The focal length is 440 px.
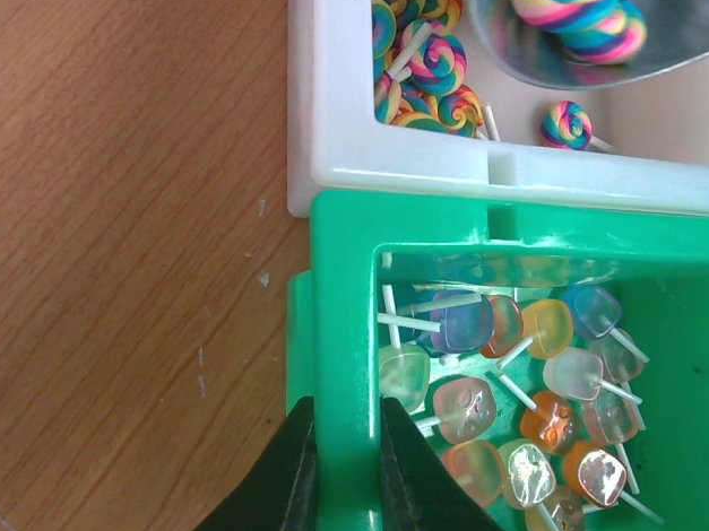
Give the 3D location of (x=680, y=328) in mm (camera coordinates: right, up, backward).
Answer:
(123, -24, -168)

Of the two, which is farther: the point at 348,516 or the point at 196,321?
the point at 196,321

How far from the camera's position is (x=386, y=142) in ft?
0.245

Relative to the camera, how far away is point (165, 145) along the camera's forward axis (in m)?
0.138

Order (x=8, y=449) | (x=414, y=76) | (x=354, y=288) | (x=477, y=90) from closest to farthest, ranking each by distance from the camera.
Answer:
(x=354, y=288)
(x=8, y=449)
(x=414, y=76)
(x=477, y=90)

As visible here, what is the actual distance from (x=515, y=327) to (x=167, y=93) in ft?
0.470

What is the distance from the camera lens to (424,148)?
0.252ft

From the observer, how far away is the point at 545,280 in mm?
144

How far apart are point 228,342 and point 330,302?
0.079m

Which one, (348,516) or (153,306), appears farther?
(153,306)

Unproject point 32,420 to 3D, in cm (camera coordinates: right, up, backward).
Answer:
(-9.0, -4.3, -12.0)

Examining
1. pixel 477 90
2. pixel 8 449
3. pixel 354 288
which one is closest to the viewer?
pixel 354 288

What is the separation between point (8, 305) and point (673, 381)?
227mm

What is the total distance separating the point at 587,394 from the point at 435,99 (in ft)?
0.409

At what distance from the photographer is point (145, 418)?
0.424 ft

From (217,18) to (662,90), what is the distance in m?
0.172

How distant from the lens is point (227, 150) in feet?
0.475

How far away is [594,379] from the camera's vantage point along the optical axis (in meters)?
0.170

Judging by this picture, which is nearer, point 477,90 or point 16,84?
point 16,84

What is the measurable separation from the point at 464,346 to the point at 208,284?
0.277 ft

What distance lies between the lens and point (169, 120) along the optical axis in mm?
140

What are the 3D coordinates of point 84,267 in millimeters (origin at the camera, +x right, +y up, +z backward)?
(-80, -1, -128)

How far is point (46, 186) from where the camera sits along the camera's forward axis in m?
0.127
